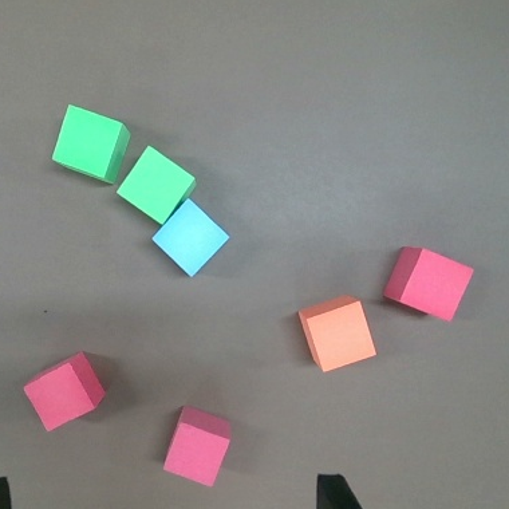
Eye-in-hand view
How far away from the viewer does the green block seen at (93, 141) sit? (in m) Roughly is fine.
0.54 metres
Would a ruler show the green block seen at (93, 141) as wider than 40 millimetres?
Yep
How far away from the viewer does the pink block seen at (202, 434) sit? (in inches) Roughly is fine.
22 inches
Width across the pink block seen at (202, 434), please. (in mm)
60 millimetres
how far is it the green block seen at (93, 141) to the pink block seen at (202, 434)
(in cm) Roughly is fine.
33 centimetres
